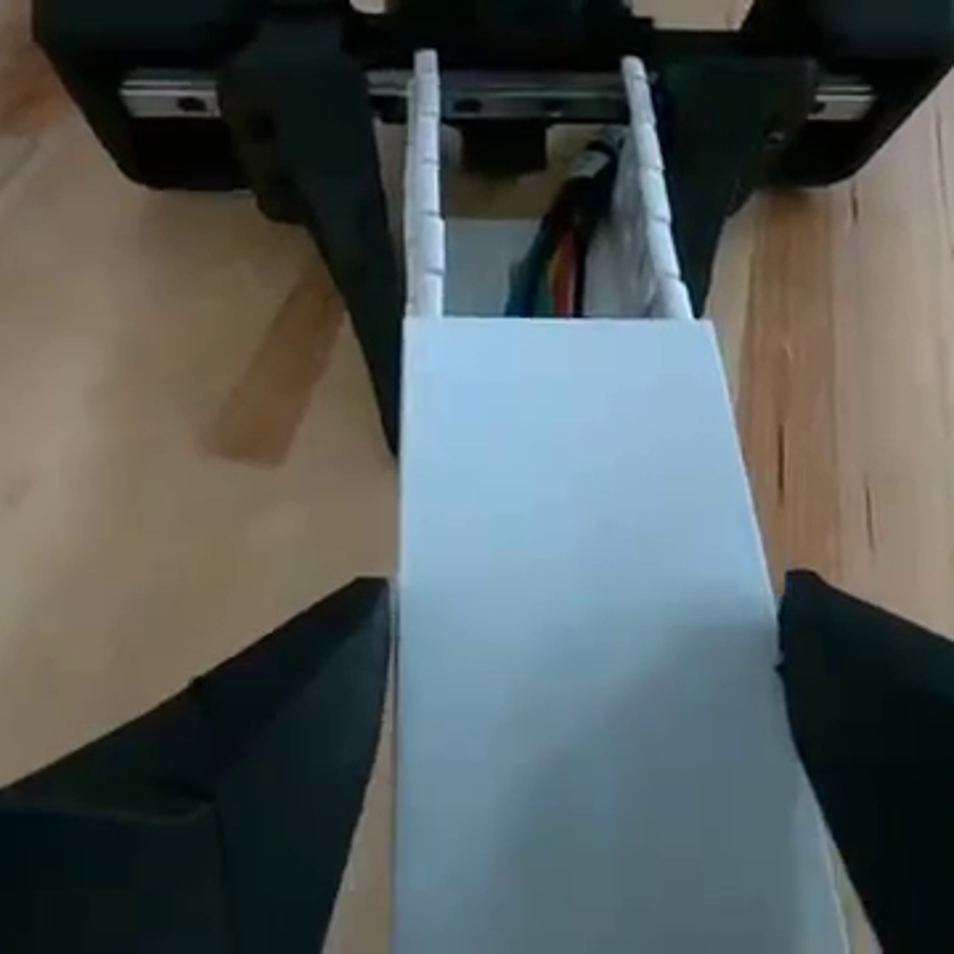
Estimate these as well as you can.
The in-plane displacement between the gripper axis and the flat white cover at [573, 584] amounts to 5 mm to the left and 7 mm up.
